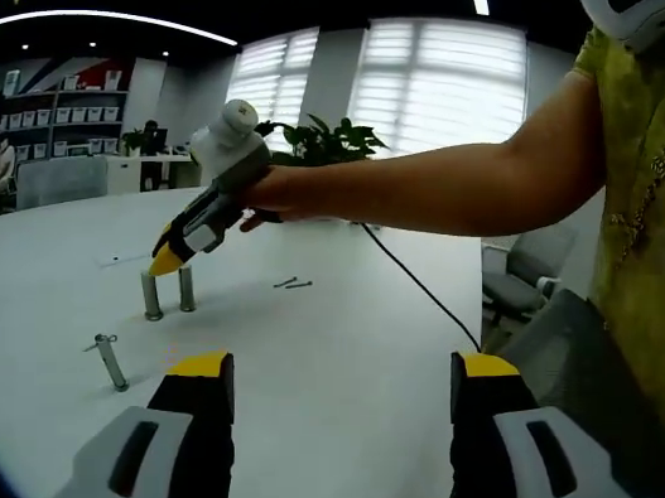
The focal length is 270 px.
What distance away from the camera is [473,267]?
2.333ft

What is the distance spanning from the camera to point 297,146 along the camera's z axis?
2.881 ft

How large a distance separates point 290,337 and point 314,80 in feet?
10.25

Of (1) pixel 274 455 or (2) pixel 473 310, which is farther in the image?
(2) pixel 473 310

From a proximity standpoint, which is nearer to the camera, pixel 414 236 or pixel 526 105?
pixel 414 236

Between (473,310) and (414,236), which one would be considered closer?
(473,310)

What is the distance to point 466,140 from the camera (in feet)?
6.49

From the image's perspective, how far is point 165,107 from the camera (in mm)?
3928

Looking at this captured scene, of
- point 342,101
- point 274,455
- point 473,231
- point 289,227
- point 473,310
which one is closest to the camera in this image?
point 274,455

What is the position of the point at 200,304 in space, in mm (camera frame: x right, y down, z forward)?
(-187, 80, 338)

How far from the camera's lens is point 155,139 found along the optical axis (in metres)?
2.68

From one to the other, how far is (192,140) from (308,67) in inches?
129.60

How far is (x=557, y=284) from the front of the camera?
113.9cm

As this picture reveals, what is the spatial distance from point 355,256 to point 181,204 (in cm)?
61.3

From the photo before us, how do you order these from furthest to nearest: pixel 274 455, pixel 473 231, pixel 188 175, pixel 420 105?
pixel 188 175
pixel 420 105
pixel 473 231
pixel 274 455

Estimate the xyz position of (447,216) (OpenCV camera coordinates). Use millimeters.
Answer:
(100, -28, 215)

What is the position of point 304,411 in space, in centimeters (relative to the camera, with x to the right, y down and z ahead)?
(-2.7, 15.3, 21.7)

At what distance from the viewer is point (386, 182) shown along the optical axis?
224 mm

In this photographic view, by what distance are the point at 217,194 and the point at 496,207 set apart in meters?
0.28

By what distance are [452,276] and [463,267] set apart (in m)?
0.11

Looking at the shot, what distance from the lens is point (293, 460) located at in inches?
6.43

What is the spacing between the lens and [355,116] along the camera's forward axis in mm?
2502

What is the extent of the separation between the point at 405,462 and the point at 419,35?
3029 millimetres
